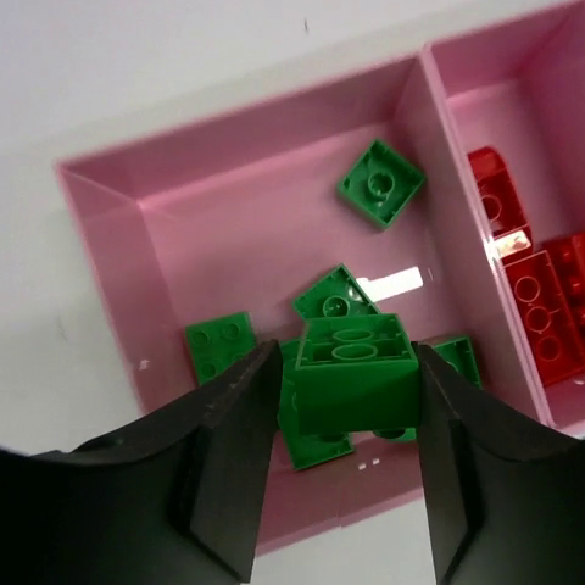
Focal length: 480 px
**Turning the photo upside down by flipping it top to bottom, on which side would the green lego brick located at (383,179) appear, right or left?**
right

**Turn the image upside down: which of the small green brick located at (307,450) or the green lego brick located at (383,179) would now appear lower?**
the green lego brick

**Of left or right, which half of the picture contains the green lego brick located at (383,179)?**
right

